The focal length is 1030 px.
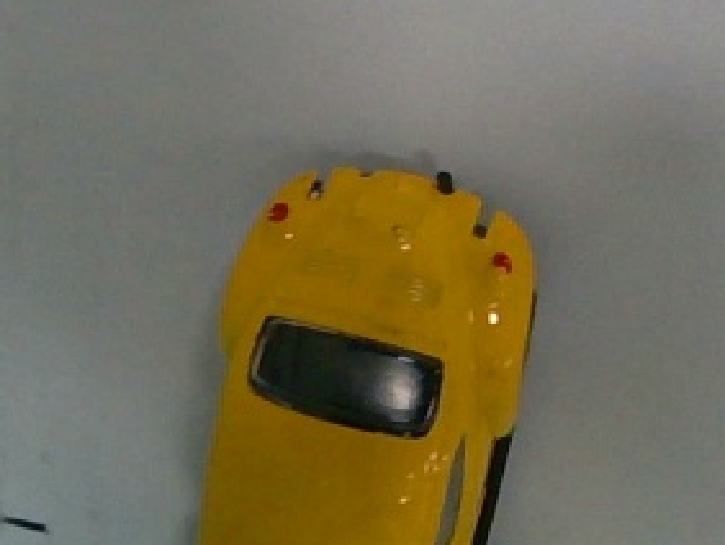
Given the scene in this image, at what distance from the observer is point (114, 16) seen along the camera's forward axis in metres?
0.167

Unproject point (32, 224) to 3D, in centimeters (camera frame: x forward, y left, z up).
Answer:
(18.6, 6.1, 0.9)

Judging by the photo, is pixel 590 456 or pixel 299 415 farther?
pixel 590 456

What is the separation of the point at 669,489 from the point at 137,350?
0.096 meters

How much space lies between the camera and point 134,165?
17.6cm

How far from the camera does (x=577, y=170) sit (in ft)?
0.516

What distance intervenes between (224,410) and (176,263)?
0.140ft

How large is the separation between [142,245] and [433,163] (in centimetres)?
5.5

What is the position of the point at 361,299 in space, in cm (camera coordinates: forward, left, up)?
(14.1, 0.0, -0.4)

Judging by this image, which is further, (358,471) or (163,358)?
(163,358)

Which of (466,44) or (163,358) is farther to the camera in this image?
(163,358)

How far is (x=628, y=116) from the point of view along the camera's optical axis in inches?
6.01

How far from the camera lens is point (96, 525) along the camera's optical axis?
0.210 metres

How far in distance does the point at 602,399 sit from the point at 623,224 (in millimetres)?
30

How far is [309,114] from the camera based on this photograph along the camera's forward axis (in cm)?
16.5

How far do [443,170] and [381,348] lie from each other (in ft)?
0.120

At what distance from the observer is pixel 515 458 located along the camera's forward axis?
0.177 metres

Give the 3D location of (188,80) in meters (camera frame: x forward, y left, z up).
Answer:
(0.168, 0.029, 0.032)

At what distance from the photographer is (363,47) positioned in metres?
0.159

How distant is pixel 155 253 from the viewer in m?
0.182

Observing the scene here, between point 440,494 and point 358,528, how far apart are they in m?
0.012
